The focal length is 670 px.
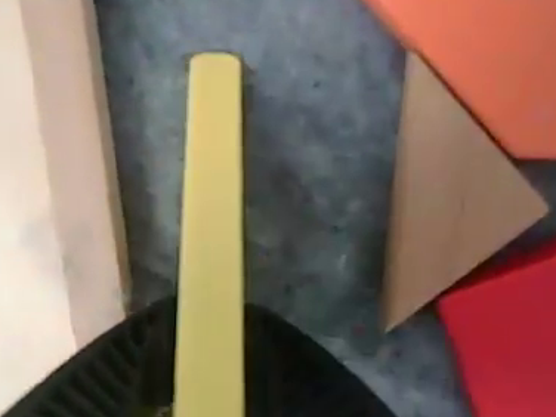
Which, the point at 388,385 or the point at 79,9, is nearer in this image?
the point at 79,9

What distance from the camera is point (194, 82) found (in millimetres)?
111

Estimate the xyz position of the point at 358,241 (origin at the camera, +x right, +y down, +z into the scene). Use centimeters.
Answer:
(1.5, 0.6, 12.4)

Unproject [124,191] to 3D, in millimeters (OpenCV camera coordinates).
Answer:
(-28, -3, 119)

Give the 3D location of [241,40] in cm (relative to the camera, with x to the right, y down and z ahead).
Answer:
(-0.6, -2.8, 11.3)

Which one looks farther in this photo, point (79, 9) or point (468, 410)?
point (468, 410)

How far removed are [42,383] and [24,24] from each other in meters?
0.057

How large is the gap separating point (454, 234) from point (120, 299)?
61 mm

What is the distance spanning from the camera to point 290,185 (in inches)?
4.75

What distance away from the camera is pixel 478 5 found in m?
0.111

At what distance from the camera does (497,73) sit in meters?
0.114

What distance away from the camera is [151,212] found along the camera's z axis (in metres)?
0.121

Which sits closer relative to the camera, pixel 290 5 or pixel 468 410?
pixel 290 5

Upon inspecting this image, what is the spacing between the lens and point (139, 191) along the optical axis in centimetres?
12.0

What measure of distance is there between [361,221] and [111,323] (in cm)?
4.9

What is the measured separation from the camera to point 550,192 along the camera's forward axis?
124 millimetres

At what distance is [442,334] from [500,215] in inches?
1.00

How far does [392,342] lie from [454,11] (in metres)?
0.060

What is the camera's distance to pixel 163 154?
4.65 inches

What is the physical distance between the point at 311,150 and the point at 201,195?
0.025 m

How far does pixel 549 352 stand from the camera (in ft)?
0.414
